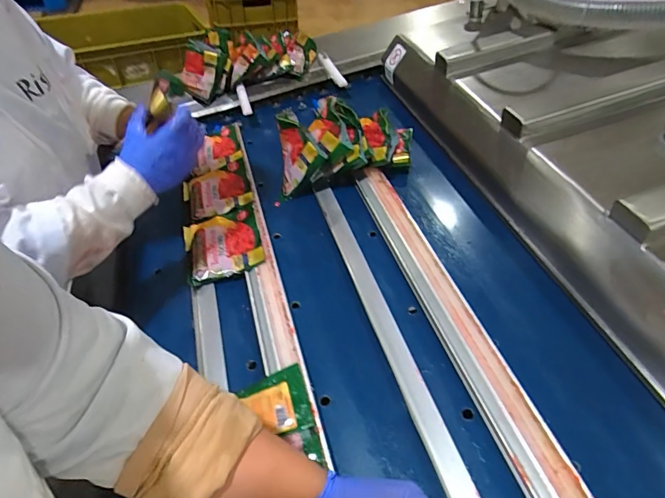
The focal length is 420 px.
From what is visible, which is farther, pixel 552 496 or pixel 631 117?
pixel 631 117

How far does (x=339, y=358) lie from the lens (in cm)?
58.2

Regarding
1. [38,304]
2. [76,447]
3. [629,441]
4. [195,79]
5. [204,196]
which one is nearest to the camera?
[38,304]

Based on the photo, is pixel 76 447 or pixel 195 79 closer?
pixel 76 447

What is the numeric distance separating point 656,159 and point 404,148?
15.75 inches

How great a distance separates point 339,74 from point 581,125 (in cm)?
55.8

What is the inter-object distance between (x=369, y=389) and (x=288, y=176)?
0.44m

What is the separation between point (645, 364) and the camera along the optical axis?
1.629 feet

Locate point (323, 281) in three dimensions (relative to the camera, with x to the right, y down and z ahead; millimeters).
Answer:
(-15, 51, 682)

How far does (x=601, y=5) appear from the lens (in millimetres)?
788

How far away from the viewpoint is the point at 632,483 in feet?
1.47

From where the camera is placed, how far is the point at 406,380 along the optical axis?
0.54 meters

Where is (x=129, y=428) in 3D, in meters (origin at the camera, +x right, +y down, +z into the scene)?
(-0.156, 0.139, 0.331)

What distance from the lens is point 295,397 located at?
0.53 m

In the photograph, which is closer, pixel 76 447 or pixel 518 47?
pixel 76 447

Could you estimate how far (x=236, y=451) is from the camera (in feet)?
1.16

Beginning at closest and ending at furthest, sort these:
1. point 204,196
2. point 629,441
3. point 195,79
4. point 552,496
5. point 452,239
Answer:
point 552,496, point 629,441, point 452,239, point 204,196, point 195,79

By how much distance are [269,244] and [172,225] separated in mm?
207

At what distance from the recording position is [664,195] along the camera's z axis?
0.52 m

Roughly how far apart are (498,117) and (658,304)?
38.7cm

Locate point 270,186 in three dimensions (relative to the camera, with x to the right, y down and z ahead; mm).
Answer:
(-125, -128, 864)

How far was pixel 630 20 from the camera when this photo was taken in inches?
32.05

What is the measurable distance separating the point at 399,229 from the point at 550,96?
1.267ft
